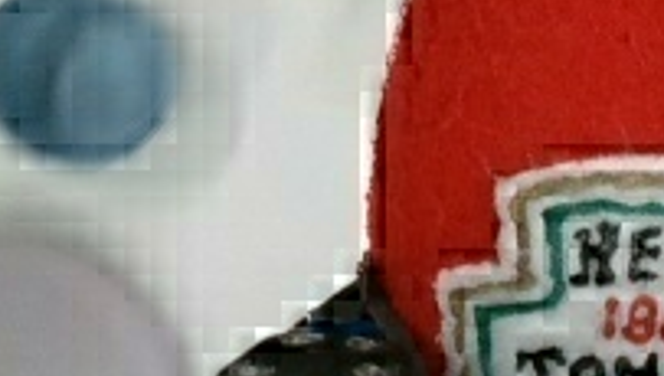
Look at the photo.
<question>Is the spot at pixel (x=502, y=191) less than 8 cm out from the lens?</question>
<answer>No.</answer>
<question>Depth reading at the spot at pixel (x=364, y=14)? Use centimeters.</question>
<answer>53.3</answer>
<question>What distance separates the spot at pixel (x=8, y=276) from the spot at pixel (x=80, y=135)? Use centimeters.</question>
<answer>8.2</answer>
<question>camera to the spot at pixel (x=21, y=67) distance pls
Use centimeters.</question>
<answer>52.8</answer>
<question>What's the camera's distance to the spot at pixel (x=80, y=135)? Use centimeters.</question>
<answer>53.0</answer>
<question>Compared with the spot at pixel (x=381, y=358), is the spot at pixel (x=8, y=276) farther from the camera?</question>
<answer>Yes.</answer>
